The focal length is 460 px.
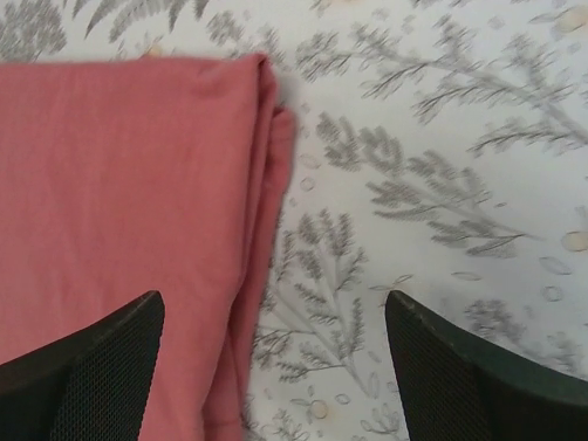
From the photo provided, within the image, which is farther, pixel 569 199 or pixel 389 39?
pixel 389 39

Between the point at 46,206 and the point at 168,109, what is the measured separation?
0.103 meters

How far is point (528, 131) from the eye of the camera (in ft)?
0.637

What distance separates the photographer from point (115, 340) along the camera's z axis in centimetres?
10.3

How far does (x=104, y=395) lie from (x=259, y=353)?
0.470 ft

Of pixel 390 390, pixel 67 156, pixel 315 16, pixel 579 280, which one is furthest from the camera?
pixel 67 156

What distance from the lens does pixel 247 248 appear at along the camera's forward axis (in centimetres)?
21.9

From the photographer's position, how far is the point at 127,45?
279 mm

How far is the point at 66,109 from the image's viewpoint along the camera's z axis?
26.1cm

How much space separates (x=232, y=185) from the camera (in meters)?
0.211

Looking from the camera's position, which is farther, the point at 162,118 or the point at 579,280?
the point at 162,118

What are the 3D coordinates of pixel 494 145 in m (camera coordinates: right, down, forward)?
(0.085, -0.032, 0.198)

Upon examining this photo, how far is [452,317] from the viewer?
201 millimetres

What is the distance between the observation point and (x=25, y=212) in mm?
276

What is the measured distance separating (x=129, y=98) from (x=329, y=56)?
0.348 ft

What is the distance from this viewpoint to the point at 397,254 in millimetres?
211

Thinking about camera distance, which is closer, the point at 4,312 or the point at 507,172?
the point at 507,172

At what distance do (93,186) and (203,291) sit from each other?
94mm

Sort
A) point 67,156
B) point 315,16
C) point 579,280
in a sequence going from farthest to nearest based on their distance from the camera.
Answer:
1. point 67,156
2. point 315,16
3. point 579,280

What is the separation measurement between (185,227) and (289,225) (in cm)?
5.1

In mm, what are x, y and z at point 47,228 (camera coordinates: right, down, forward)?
(-146, 5, 266)

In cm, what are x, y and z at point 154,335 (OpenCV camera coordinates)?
(-4.2, 3.4, 13.4)

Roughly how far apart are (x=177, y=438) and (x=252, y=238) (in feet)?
0.329
